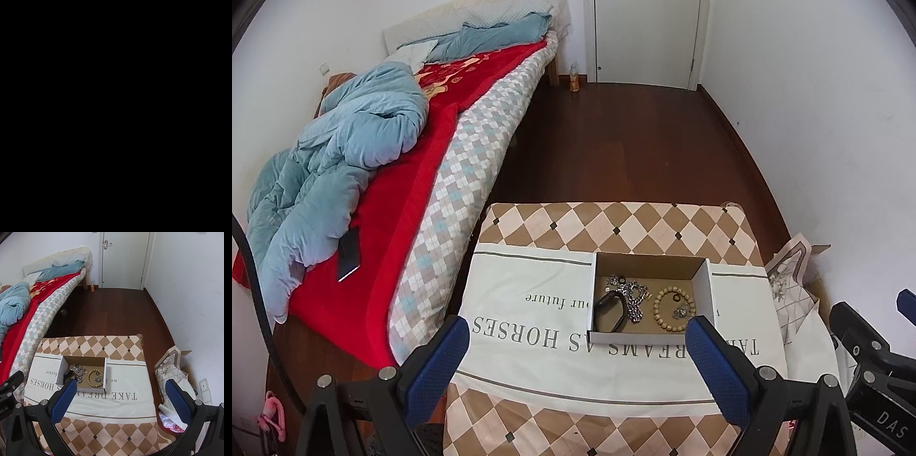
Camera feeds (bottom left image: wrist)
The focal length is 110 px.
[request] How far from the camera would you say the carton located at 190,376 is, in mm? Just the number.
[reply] 658
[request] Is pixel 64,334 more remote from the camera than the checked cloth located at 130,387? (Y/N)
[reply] Y
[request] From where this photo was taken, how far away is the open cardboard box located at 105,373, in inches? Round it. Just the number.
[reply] 14
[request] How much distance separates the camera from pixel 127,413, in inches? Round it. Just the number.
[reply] 13
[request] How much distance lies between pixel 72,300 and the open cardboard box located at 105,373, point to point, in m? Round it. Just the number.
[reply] 1.71
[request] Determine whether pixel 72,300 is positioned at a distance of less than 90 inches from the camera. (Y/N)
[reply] Y
